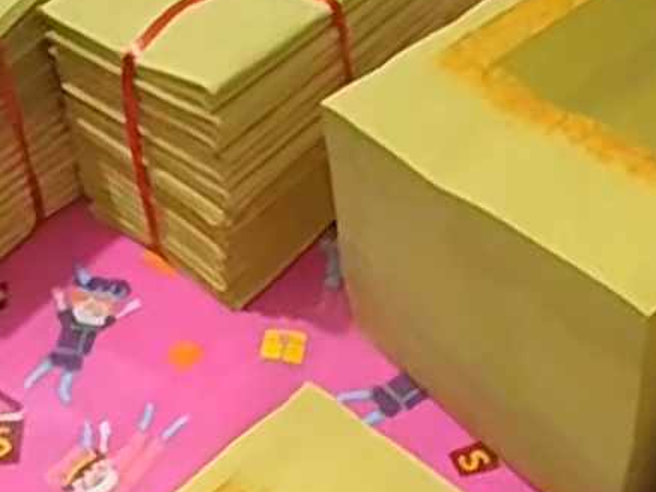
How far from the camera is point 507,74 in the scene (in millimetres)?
474

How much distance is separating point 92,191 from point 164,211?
77 mm

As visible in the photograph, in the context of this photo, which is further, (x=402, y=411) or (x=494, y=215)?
(x=402, y=411)

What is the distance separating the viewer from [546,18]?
0.494 m

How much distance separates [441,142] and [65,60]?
210mm

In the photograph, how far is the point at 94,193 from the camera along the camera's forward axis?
63.5cm

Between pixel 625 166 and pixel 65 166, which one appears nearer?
pixel 625 166

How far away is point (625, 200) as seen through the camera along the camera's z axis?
42.0cm

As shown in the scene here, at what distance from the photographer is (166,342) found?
0.582 meters

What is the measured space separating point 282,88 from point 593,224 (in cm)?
17.4

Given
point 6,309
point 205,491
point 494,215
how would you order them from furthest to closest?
point 6,309
point 205,491
point 494,215

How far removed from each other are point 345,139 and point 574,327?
0.114 metres

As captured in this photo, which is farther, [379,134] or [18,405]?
[18,405]

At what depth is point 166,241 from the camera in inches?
23.02

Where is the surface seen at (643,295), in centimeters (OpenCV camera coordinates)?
(10.2, 1.6, 39.2)

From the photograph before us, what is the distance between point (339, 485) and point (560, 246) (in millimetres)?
137

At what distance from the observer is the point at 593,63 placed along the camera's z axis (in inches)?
18.77

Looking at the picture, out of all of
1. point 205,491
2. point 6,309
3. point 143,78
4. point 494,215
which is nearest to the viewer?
point 494,215

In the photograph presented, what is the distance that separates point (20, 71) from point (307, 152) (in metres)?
0.145

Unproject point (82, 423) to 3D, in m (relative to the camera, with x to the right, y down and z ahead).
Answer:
(-0.115, 0.083, 0.551)

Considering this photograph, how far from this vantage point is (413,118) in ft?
1.506

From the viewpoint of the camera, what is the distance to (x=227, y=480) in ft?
1.555

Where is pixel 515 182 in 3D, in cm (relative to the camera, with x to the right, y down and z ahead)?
(6.7, -2.3, 43.2)
